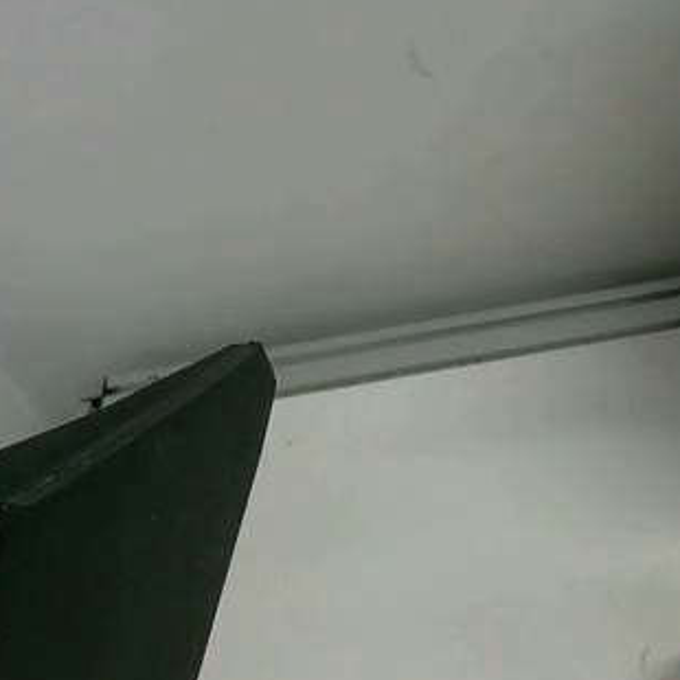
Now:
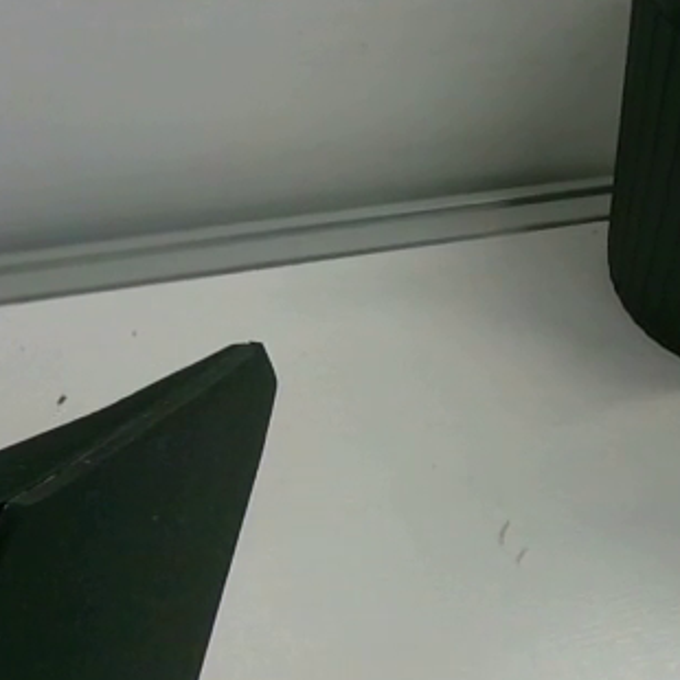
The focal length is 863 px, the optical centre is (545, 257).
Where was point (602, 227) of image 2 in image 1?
out of view
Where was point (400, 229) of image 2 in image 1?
[538, 329]
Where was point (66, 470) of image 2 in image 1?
on the gripper
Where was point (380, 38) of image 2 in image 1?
[510, 149]
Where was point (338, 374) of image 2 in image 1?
[479, 483]
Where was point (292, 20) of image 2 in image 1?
[426, 141]
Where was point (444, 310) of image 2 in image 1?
[582, 415]
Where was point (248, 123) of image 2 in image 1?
[391, 236]
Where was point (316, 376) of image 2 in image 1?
[458, 485]
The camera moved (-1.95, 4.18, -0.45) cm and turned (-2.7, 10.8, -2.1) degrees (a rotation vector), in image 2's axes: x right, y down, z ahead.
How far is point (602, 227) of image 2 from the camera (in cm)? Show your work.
Same point in image 1: out of view, so can't triangulate
Depth ≈ 64.6 cm
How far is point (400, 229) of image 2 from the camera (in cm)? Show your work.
Same point in image 1: (538, 329)
Lens distortion: small
Corrected for the turn = (538, 329) rotated by (2.7, -10.8, 2.1) degrees = (371, 286)
Disparity in y = 286 − 229 = 57 px
Pixels from centre = 286 − 257 = 29 px
Depth = (focal length × move down − pixels from centre × move ahead) / disparity = (863 × 4.18 − 29 × (-0.45)) / 57 = (3607.34 − (-13.05)) / 57 = 3620.39 / 57 = 63.5 cm
